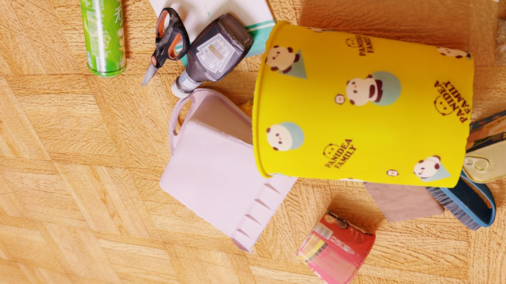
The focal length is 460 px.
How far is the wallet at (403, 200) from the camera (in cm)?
82.5
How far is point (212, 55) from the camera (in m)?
0.765
